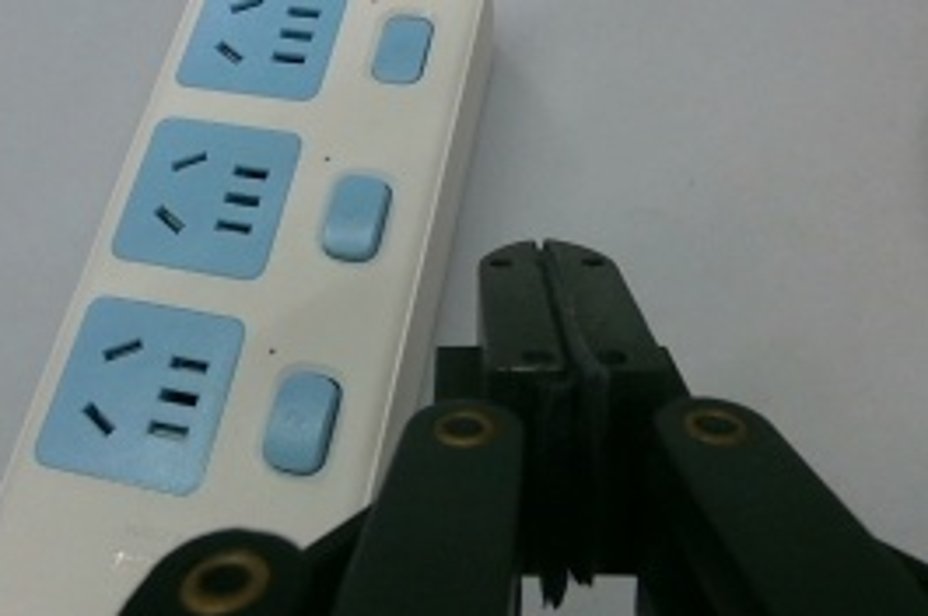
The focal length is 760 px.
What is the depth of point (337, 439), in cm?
14.0
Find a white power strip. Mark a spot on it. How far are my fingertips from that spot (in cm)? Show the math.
Where the fingertips would meet: pixel (544, 302), depth ≈ 11.4 cm
White power strip: pixel (225, 404), depth ≈ 14.4 cm
Ahead = object depth − fingertip depth = 14.4 − 11.4 = 3.0 cm
Right of the fingertips ≈ -5.8 cm
Down from the fingertips ≈ 2.1 cm
Distance = √(ahead² + right² + down²) = √(3.0² + (-5.8)² + 2.1²) = 6.9 cm
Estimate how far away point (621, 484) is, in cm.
8.1
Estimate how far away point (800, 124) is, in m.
0.191
